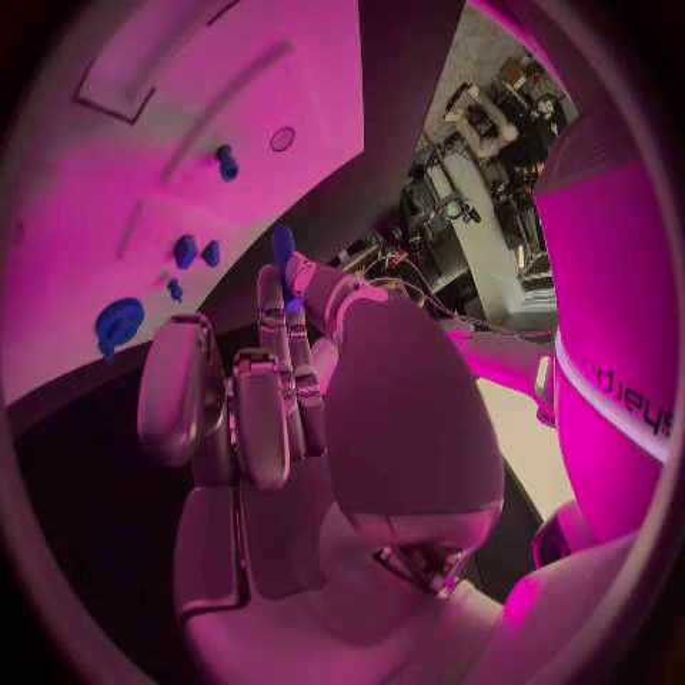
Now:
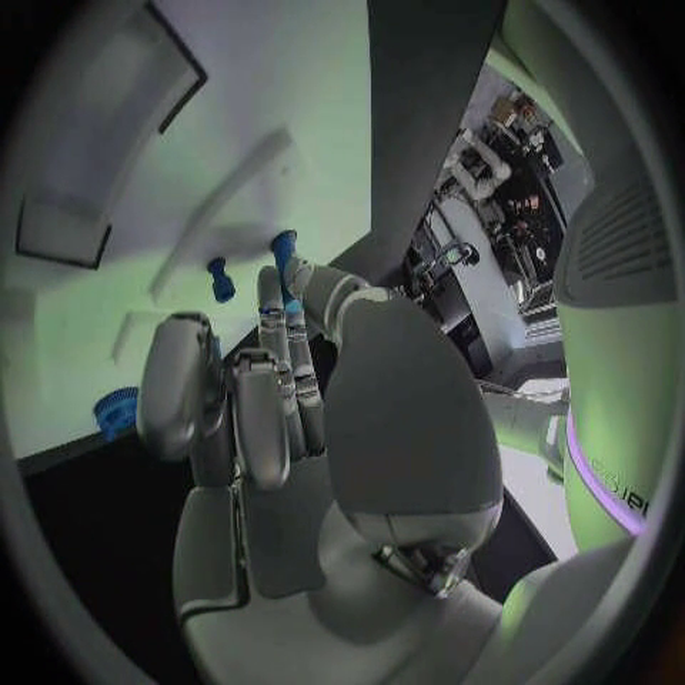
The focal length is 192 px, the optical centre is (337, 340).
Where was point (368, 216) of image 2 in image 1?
[362, 133]
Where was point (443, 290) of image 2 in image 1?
[441, 244]
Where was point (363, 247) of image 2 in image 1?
[358, 169]
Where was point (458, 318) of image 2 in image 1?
[456, 273]
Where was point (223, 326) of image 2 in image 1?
[223, 231]
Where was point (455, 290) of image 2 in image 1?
[454, 246]
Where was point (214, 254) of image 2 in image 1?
[223, 141]
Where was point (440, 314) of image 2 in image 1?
[437, 268]
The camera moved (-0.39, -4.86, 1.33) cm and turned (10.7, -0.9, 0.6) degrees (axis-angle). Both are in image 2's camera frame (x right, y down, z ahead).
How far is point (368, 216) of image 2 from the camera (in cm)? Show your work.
Same point in image 1: (362, 133)
Lens distortion: too large to triangulate
Depth ≈ 19.3 cm
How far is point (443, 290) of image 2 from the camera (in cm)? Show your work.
Same point in image 1: (441, 244)
Lens distortion: too large to triangulate
Depth ≈ 121.6 cm
